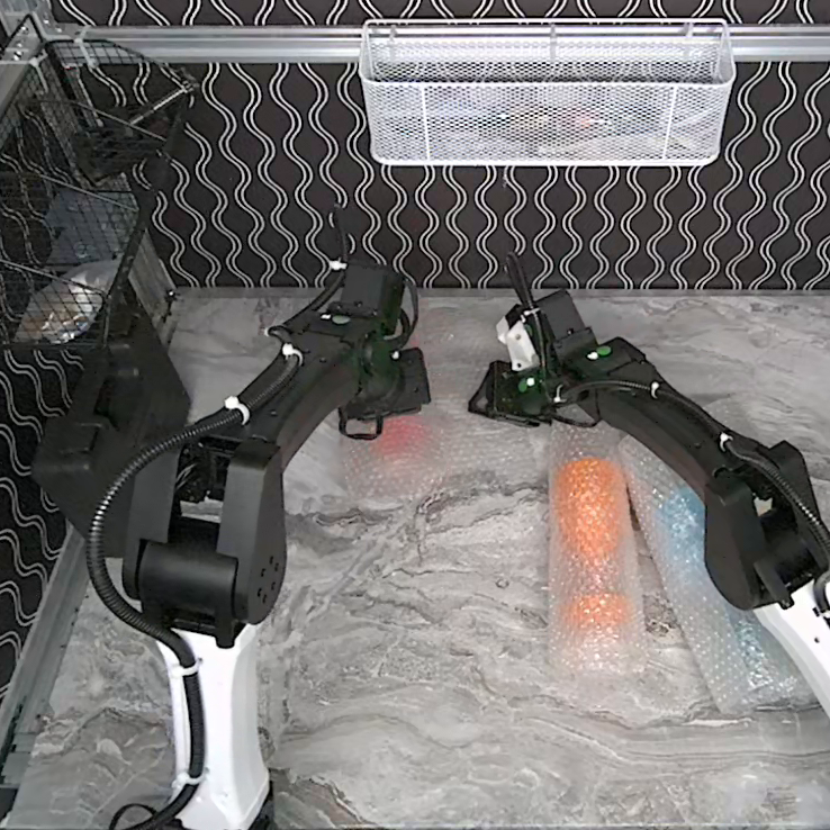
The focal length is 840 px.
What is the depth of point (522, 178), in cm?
113.2
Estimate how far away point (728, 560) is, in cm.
70.9
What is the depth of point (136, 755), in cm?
83.7
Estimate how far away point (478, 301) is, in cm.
123.4
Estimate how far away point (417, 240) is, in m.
1.207
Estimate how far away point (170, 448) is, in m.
0.556
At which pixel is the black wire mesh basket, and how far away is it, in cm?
(32, 224), 94.6 cm
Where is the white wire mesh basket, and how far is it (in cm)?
(546, 81), 60.5 cm
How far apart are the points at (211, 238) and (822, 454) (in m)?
0.881
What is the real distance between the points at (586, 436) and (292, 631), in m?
0.389
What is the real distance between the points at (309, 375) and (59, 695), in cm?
50.5
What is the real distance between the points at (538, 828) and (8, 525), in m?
0.646
